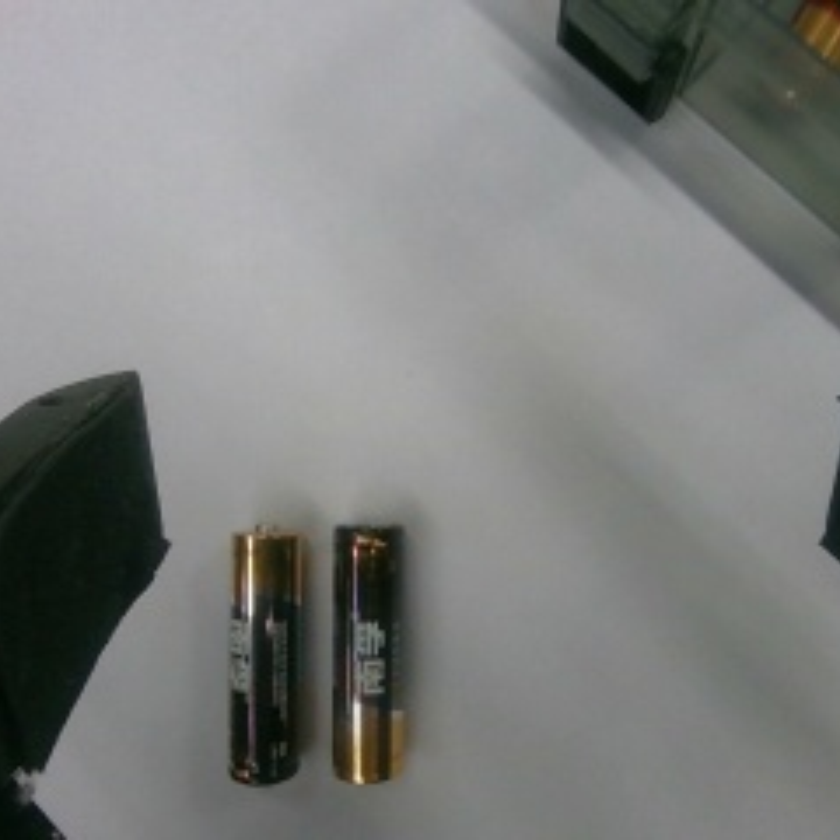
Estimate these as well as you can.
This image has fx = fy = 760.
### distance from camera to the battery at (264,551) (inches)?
Approximately 5.9 inches.

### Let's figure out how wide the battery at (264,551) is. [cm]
Approximately 1.4 centimetres.

